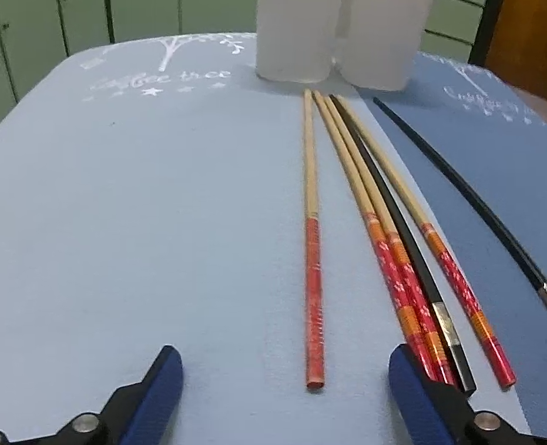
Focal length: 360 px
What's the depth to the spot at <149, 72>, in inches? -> 12.2 inches
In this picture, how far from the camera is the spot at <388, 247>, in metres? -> 0.158 metres
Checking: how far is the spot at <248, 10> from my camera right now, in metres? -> 1.670 metres
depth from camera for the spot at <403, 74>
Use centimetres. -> 29.8 centimetres
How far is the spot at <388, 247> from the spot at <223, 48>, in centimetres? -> 30.0 centimetres
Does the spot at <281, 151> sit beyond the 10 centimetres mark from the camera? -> yes
